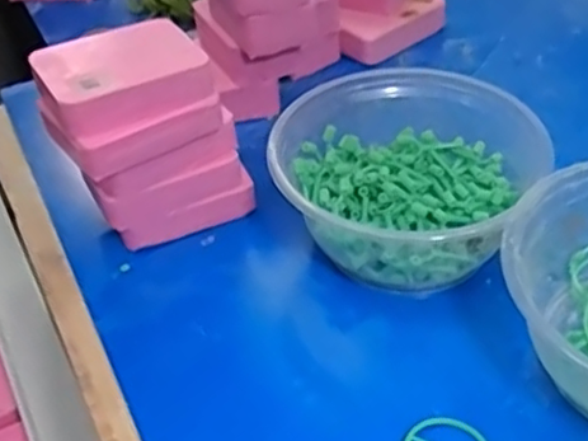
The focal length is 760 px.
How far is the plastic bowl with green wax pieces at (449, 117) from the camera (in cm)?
39.8
